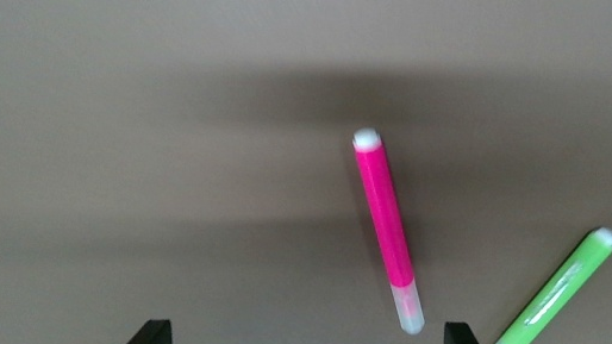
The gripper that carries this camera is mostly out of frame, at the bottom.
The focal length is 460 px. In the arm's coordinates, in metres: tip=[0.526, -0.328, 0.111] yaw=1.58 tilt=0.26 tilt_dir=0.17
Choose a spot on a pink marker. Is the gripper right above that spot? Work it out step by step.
Pink marker: pixel (367, 143)
Spot straight below the gripper: (311, 195)
Gap right in the picture: about 0.033 m
Gap up in the picture: about 0.033 m
Picture right, in the arm's axes = (cos(yaw), sin(yaw)) = (cos(1.58), sin(1.58)) = (-0.009, 1.000)
Picture up, in the arm's axes = (-sin(yaw), cos(yaw)) = (-1.000, -0.009)
Move = gap right * picture right + gap up * picture up = 0.033 * (-0.009, 1.000) + 0.033 * (-1.000, -0.009) = (-0.033, 0.033) m
Target = tip + move = (0.526, -0.328) + (-0.033, 0.033) = (0.493, -0.295) m
Length of the move = sqrt((-0.033)^2 + 0.033^2) = 0.047 m
Lined up (within 0.02 m)? 0.047 >= 0.02, so no
